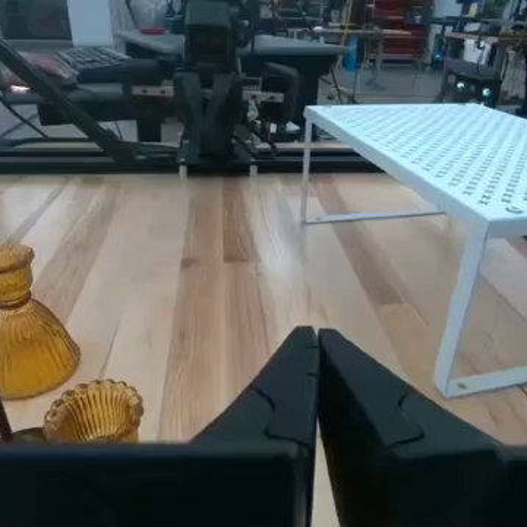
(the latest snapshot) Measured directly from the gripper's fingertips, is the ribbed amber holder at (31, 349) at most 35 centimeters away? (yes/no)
Yes.
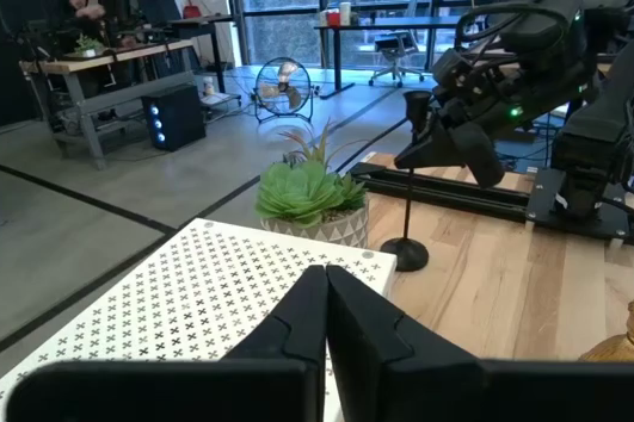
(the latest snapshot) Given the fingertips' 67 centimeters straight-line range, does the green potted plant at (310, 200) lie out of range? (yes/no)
No.
